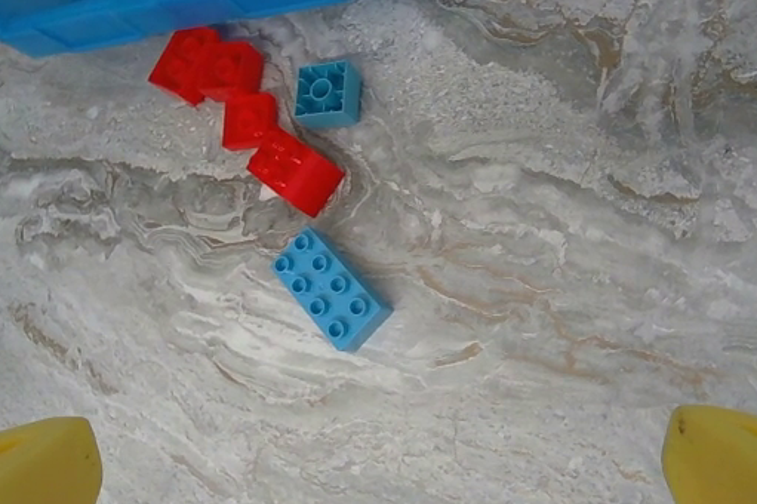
Need the closer of the marble tabletop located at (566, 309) and the small light blue brick located at (328, 94) to the camera.
A. the marble tabletop
B. the small light blue brick
Answer: A
gripper aperture needed for the long light blue brick located at (331, 291)?
A. 0.4 cm
B. 0.8 cm
C. 3.3 cm
D. 1.6 cm
Answer: C
In the actual world, the long light blue brick located at (331, 291) is how far from the small light blue brick located at (328, 94)?
A. 5.1 cm
B. 11.1 cm
C. 24.2 cm
D. 2.3 cm
Answer: B
How wide is the small light blue brick located at (328, 94), so I know how far to open the claw?
A. 5.8 cm
B. 8.7 cm
C. 3.8 cm
D. 2.5 cm
Answer: C
How long is the long light blue brick located at (331, 291) in actual size?
A. 0.7 cm
B. 3.1 cm
C. 6.6 cm
D. 1.5 cm
Answer: C
